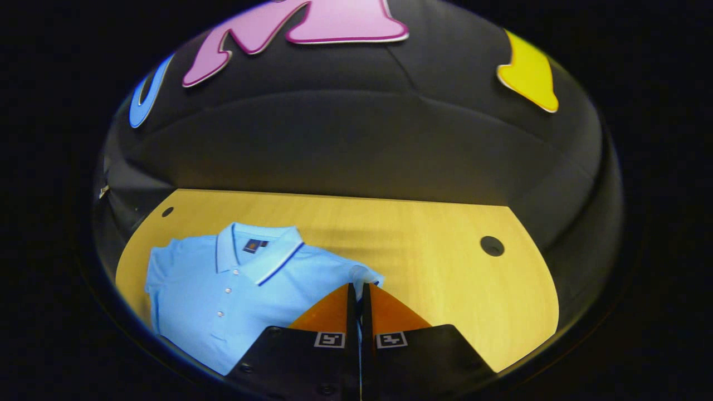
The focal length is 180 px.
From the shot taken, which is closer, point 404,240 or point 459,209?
point 404,240

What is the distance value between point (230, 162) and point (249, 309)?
0.33m

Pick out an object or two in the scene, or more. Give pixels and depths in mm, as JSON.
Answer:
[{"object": "dark-edged collar", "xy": [258, 253], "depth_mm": 246}]

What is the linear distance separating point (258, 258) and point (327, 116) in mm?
266

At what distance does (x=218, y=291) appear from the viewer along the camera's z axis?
0.17m

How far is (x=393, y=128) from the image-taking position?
24.2 centimetres

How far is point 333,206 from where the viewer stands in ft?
1.18

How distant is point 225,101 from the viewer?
18.8cm

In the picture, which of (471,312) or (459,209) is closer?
(471,312)

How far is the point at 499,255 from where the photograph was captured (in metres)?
0.24

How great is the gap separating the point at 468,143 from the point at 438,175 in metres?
0.09

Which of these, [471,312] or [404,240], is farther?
[404,240]

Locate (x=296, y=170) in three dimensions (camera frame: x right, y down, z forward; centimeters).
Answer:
(-11.8, -7.6, 32.7)

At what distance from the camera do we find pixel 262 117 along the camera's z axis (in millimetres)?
227

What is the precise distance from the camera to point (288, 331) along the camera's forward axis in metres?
0.06

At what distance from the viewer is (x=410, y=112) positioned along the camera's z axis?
21.5cm

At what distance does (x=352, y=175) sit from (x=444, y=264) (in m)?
0.24

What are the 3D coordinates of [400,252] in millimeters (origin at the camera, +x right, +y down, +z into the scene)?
(67, 84, 265)
